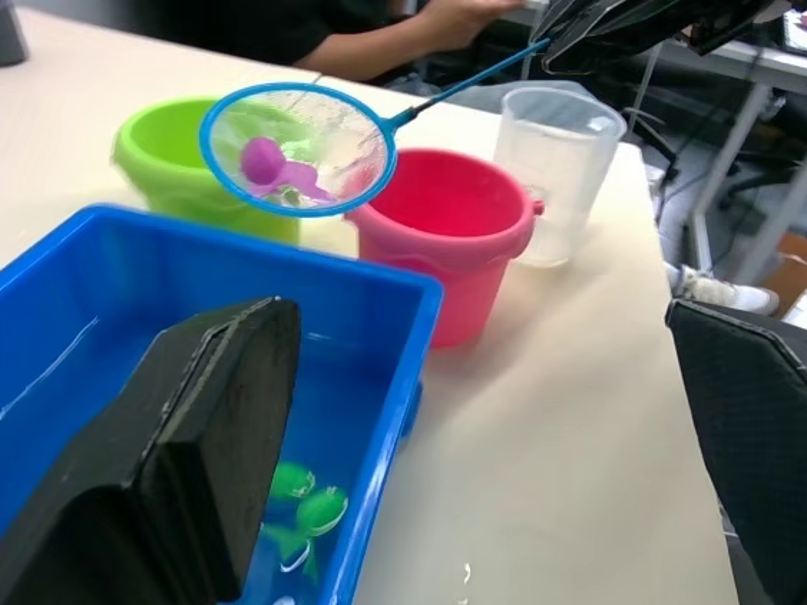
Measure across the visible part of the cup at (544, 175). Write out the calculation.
Physical size ≈ 8.0 cm
Edge pixels: (495, 156), (595, 196)
Size in pixels = √((595 − 495)² + (196 − 156)²) = 108 px
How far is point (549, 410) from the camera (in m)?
0.337
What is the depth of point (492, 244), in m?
0.298
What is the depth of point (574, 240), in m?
0.441
